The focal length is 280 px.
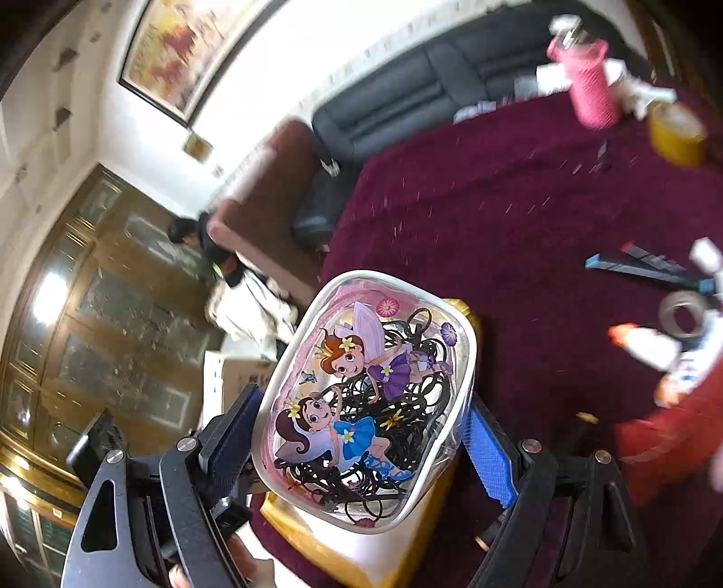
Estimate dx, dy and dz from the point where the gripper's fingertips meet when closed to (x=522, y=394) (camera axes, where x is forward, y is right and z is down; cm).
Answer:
(9.3, 15.6, 4.2)

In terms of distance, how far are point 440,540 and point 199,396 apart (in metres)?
3.144

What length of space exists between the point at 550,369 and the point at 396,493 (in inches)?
8.32

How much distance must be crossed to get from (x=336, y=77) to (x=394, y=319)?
1.778m

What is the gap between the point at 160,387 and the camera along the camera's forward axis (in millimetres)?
2326

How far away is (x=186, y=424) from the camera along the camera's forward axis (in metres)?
2.462

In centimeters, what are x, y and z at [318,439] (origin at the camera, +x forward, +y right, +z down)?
(9.5, -1.4, 4.7)

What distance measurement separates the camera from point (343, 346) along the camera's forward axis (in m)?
0.109

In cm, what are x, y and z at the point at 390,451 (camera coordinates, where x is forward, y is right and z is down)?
(9.2, 1.2, 5.1)

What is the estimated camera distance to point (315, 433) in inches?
3.76

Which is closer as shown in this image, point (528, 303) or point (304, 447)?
point (304, 447)

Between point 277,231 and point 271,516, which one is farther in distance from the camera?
point 277,231

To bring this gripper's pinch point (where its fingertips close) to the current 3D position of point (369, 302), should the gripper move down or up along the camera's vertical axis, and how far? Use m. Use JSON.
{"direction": "up", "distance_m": 0.040}

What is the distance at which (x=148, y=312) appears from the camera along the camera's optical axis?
234.3 centimetres

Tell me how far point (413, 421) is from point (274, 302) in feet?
5.534

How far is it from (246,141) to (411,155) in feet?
6.040

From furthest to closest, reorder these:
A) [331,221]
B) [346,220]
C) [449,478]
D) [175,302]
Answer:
1. [175,302]
2. [331,221]
3. [346,220]
4. [449,478]

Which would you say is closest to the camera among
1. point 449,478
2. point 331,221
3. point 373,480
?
point 373,480

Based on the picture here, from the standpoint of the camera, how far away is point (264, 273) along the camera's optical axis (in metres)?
1.513

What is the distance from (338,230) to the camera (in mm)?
581

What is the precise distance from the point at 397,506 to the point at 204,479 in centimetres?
6.7

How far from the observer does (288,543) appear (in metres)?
0.290

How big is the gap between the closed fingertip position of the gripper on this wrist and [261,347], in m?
1.982

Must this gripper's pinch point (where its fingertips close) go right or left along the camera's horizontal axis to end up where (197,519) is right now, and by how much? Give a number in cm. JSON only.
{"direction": "left", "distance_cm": 3.8}

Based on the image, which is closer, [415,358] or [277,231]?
[415,358]

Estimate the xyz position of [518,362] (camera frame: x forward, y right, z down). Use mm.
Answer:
(239, 159, 49)

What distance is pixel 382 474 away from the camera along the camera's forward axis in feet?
0.294
